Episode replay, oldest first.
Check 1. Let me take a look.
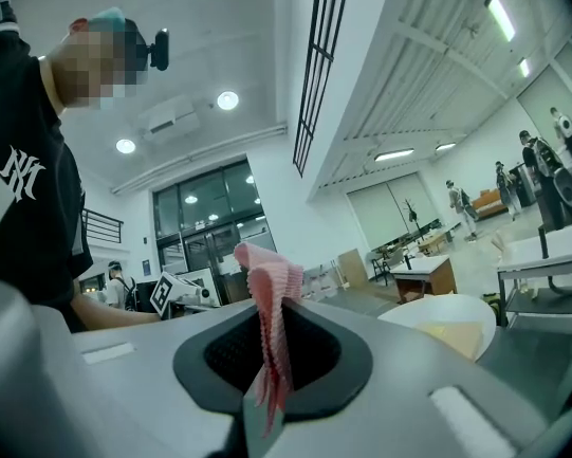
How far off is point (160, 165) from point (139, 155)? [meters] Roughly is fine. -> 0.7 metres
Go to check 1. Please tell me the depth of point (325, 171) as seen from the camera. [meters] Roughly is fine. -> 3.1 metres
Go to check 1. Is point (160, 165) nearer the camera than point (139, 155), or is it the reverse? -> Point (139, 155)
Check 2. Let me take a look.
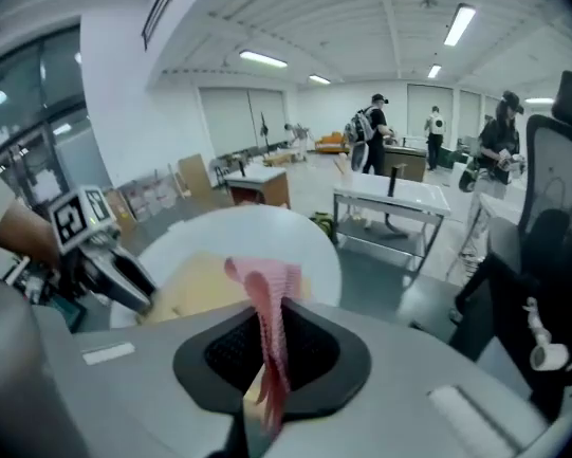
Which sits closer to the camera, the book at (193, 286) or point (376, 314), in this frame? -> The book at (193, 286)
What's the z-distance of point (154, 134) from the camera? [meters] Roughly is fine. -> 2.4 metres
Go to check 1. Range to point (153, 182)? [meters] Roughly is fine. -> 4.2 metres
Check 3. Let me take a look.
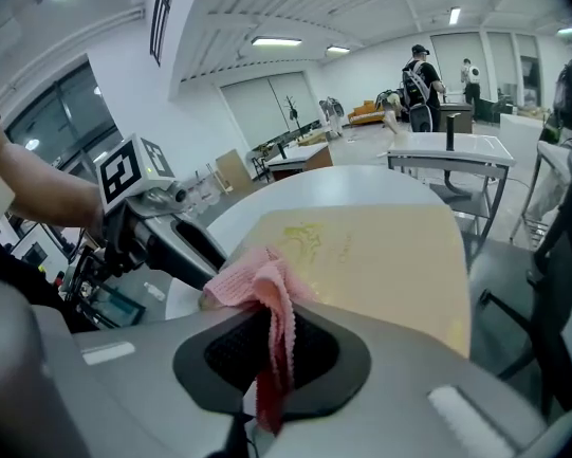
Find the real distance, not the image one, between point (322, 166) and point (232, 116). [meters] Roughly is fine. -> 3.3 metres
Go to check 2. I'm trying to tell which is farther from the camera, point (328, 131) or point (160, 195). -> Point (328, 131)
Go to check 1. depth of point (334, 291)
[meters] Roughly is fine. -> 3.5 metres
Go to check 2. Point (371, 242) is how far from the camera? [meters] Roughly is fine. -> 1.1 metres
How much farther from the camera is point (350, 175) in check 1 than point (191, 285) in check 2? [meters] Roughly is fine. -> 4.2 metres
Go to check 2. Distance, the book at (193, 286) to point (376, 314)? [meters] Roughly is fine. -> 1.0 metres
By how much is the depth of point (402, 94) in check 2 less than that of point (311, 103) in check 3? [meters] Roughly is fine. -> 1.5 metres
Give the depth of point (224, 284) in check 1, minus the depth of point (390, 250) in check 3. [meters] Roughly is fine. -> 4.0 metres
